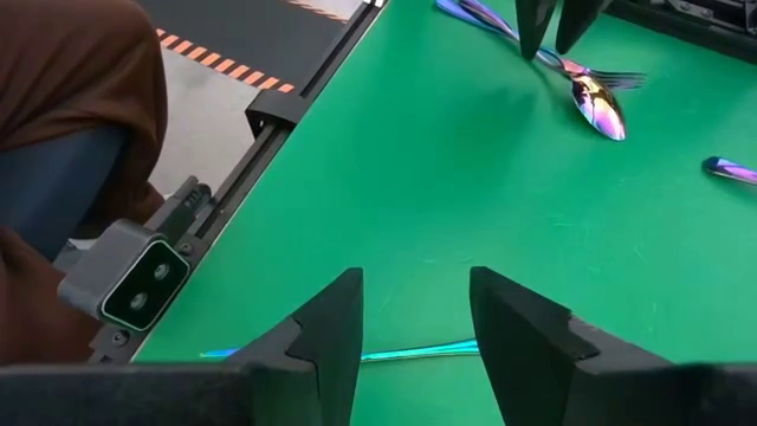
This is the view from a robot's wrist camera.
Query: How far past the fingertips, in the pointing direction, is the slim iridescent handle seen at (403, 354)?
Result: approx. 8.0 cm
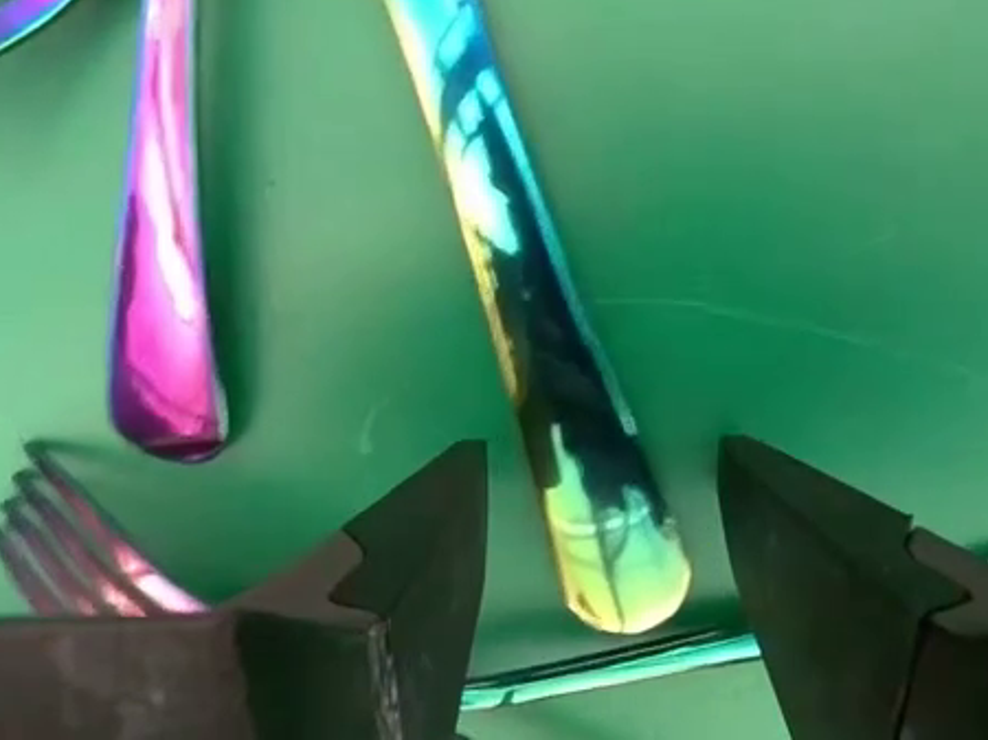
Query: How far past the fingertips, in the pointing direction, is the pink handle seen at (165, 279)?
Result: approx. 0.8 cm
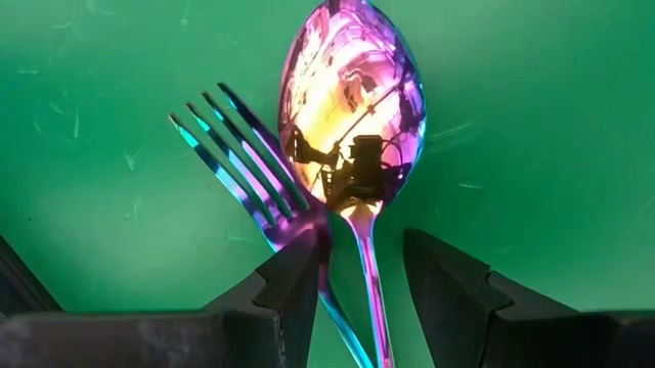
Query: How far past the fingertips, in the pointing direction, is the fork seen at (246, 164)?
Result: approx. 1.1 cm
